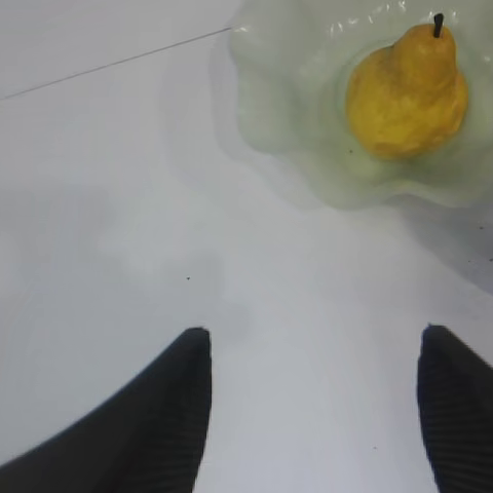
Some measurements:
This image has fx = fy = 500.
> How wide does the pear measure, in millimetres? Reply in plain English.
71 millimeters
> Which of the plate or the pear is the shorter distance from the camera? Reply in plain English.
The pear is closer.
